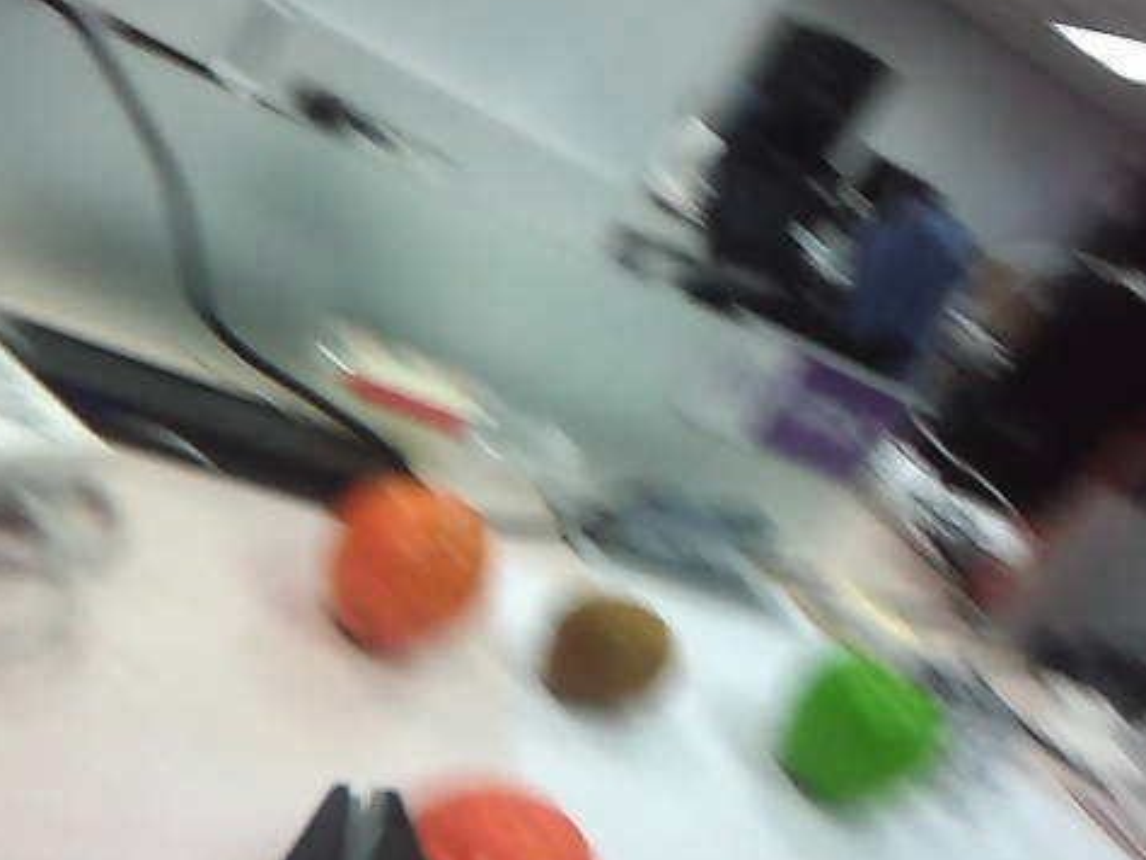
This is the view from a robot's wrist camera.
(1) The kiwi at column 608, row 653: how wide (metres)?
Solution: 0.055
